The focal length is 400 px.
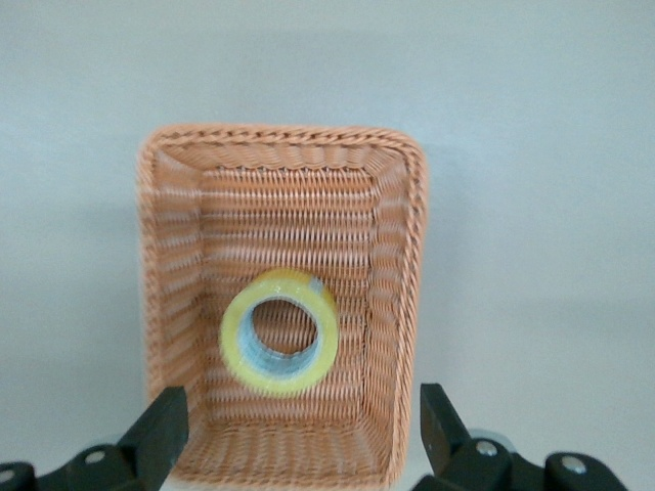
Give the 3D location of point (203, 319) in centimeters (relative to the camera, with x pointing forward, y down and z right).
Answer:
(41.0, 7.5, -13.2)

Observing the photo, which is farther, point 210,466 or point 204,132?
point 210,466

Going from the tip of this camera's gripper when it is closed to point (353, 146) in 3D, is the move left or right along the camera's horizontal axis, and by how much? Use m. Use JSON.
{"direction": "right", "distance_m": 0.030}

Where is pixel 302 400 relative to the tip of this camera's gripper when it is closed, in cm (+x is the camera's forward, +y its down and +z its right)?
(26.2, 10.6, -1.9)

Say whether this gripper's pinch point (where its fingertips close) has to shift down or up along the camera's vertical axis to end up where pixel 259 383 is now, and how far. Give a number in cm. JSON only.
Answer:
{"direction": "down", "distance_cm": 7.0}

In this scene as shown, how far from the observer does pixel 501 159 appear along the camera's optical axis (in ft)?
1.228

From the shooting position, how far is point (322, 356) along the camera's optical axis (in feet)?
1.213

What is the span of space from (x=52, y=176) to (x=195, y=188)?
149mm

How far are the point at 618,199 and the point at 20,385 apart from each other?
652 millimetres

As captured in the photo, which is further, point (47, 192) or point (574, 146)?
point (47, 192)

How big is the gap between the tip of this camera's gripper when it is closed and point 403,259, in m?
0.196

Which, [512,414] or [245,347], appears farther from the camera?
[512,414]

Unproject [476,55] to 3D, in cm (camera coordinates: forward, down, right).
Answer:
(35.9, -17.5, 13.4)

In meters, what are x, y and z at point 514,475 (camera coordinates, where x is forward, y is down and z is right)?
(0.098, 0.057, 0.046)

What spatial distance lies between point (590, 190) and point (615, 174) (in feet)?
0.089

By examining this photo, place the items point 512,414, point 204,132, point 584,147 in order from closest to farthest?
1. point 204,132
2. point 584,147
3. point 512,414

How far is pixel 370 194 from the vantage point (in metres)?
0.378

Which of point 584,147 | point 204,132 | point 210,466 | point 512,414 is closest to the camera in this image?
point 204,132

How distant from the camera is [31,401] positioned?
436 millimetres

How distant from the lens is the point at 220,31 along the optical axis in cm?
36.2

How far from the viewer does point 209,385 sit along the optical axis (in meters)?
0.425

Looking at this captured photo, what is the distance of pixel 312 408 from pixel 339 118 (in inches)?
11.92

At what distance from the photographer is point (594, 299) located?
1.296 ft

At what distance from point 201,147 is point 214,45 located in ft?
0.336

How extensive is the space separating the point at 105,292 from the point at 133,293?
3.0 centimetres

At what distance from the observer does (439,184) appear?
0.381 meters

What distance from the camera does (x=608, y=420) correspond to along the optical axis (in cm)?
41.7
